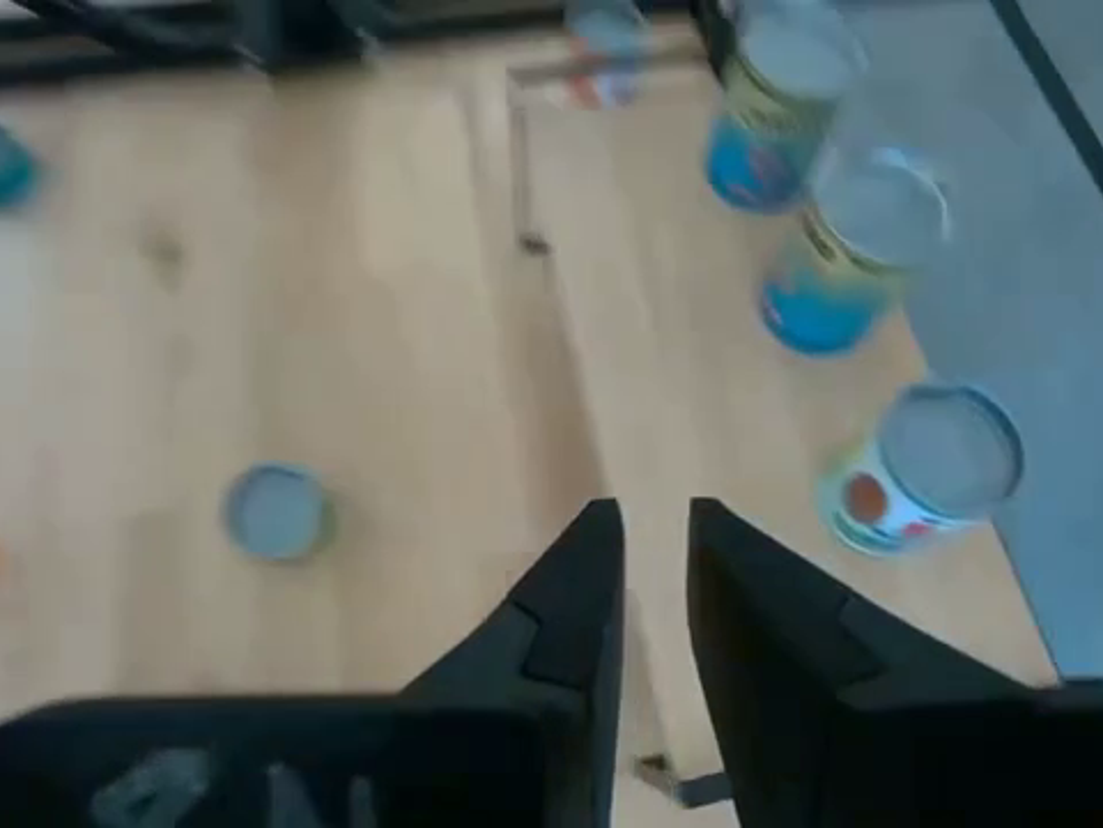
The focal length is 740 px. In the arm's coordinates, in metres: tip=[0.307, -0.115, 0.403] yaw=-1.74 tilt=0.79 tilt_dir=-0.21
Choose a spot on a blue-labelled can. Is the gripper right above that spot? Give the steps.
Blue-labelled can: pixel (796, 65)
Spot straight below the gripper: (565, 702)
Error right in the picture ≈ 0.110 m
Error up in the picture ≈ 0.291 m
Picture right, in the arm's axes = (cos(yaw), sin(yaw)) = (cos(-1.74), sin(-1.74)) = (-0.168, -0.986)
Picture up, in the arm's axes = (-sin(yaw), cos(yaw)) = (0.986, -0.168)
Move = error right × picture right + error up × picture up = 0.110 × (-0.168, -0.986) + 0.291 × (0.986, -0.168) = (0.268, -0.157) m
Goal = tip + move = (0.307, -0.115) + (0.268, -0.157) = (0.575, -0.272) m
Length of the move = √(0.268² + (-0.157)²) = 0.311 m
Lined up (within 0.02 m)? 0.311 ≥ 0.02, so no
